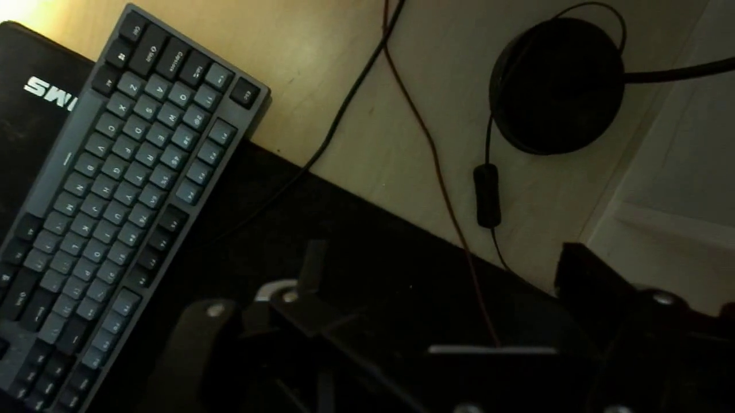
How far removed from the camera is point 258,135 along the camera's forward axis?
37.5cm

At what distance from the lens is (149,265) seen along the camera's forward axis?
0.35 metres

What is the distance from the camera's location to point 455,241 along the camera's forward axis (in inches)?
16.14

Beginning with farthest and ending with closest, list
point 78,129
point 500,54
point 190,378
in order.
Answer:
point 500,54 → point 78,129 → point 190,378

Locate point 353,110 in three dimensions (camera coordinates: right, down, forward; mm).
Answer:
(-13, -88, 378)

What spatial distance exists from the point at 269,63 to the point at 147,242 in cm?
18.4

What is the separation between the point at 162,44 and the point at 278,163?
0.13 meters

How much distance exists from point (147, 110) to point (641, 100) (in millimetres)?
444

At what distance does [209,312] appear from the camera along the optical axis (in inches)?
4.12

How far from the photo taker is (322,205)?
388 mm

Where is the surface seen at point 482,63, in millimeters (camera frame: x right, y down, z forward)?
(103, -132, 381)

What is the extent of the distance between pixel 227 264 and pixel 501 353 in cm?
33.6

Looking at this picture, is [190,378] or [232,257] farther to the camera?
[232,257]

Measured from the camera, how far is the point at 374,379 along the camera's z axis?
80mm

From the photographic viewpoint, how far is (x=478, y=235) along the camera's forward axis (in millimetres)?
411

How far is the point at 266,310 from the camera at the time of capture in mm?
113

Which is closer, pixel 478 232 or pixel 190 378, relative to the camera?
pixel 190 378

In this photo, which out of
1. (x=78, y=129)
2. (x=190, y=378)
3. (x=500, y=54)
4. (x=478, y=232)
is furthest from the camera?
(x=478, y=232)

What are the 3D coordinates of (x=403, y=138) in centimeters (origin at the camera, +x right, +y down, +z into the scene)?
(3.3, -6.5, 38.7)

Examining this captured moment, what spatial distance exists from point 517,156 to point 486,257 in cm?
10.3

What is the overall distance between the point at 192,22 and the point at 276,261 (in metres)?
0.22

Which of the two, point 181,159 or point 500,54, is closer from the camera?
point 181,159

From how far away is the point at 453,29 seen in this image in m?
0.37
